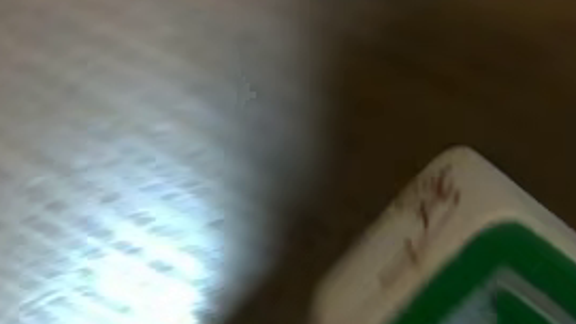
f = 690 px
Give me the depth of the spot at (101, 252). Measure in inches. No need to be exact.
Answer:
4
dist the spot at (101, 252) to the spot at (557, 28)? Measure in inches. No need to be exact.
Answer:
3
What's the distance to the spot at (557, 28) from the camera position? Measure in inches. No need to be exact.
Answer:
3
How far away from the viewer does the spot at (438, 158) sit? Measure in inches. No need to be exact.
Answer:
4
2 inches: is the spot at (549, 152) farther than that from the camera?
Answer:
Yes
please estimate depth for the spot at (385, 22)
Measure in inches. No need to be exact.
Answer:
4
